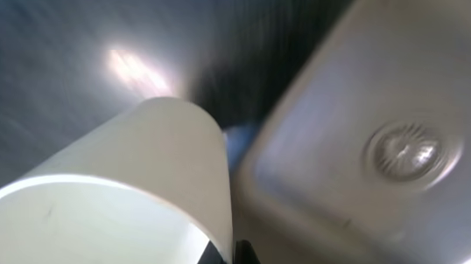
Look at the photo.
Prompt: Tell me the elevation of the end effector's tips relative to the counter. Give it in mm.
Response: 117 mm.

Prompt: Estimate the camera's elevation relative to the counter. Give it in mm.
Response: 190 mm.

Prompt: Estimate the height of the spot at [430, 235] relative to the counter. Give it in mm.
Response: 0 mm.

